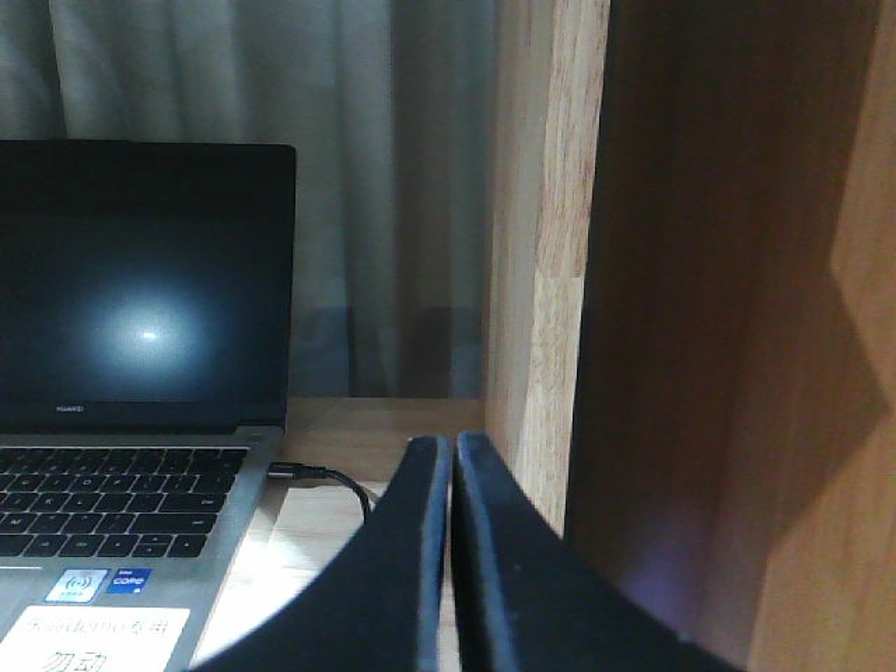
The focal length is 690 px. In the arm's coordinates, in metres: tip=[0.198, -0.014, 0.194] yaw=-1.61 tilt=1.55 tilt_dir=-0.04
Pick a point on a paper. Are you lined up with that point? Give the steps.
Paper: at (51, 637)
Where the gripper would land if lowered straight down: below the picture
Error right in the picture ≈ -0.173 m
Error up in the picture ≈ 0.143 m
Picture right, in the arm's axes = (cos(yaw), sin(yaw)) = (cos(-1.61), sin(-1.61)) = (-0.039, -0.999)
Picture up, in the arm's axes = (-sin(yaw), cos(yaw)) = (0.999, -0.039)
Move = error right × picture right + error up × picture up = -0.173 × (-0.039, -0.999) + 0.143 × (0.999, -0.039) = (0.150, 0.167) m
Goal = tip + move = (0.198, -0.014) + (0.150, 0.167) = (0.348, 0.153) m
Length of the move = √(0.150² + 0.167²) = 0.224 m
Lined up (within 0.02 m)? 0.224 ≥ 0.02, so no
